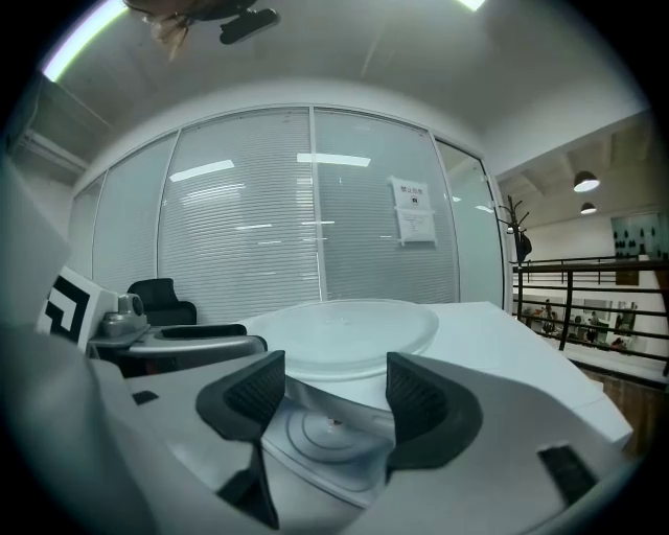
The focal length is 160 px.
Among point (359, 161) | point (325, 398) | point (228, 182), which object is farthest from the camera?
point (359, 161)

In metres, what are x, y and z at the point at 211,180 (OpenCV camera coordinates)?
(-0.765, -0.593, 0.757)

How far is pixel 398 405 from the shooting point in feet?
0.218

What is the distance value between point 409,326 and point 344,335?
8.3cm

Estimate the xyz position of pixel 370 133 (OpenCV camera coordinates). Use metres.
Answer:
(0.272, -1.053, 0.929)

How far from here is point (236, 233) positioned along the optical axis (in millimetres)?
790

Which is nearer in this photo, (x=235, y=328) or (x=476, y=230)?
(x=235, y=328)

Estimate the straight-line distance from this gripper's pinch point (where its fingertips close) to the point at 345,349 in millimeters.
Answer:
50

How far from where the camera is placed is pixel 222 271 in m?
0.776

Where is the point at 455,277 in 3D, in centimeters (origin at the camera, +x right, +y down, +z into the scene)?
(91.8, 2.0, 102.9)

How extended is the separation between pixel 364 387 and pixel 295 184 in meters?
0.997

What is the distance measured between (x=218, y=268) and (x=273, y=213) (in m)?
0.433

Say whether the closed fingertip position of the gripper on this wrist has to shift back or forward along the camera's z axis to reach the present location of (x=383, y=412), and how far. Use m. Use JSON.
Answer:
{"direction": "back", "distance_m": 0.021}

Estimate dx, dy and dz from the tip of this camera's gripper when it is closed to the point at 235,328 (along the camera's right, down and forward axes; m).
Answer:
(-0.108, 0.010, 0.056)

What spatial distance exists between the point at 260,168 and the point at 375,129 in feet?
2.977

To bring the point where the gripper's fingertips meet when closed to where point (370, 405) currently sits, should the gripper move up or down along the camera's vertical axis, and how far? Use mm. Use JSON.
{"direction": "down", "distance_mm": 29}

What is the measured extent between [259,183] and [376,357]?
103.3 cm

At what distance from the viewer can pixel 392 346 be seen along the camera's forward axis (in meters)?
0.140

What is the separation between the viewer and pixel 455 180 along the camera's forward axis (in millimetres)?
1083

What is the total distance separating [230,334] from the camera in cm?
15.5

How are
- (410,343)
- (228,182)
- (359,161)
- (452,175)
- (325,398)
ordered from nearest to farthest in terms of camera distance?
(325,398) → (410,343) → (228,182) → (359,161) → (452,175)

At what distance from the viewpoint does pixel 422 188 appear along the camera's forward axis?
3.210 ft

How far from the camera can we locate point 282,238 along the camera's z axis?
32.78 inches

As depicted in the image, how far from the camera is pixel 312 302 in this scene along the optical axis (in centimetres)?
85.6

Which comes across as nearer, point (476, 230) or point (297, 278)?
point (297, 278)

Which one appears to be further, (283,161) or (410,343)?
(283,161)
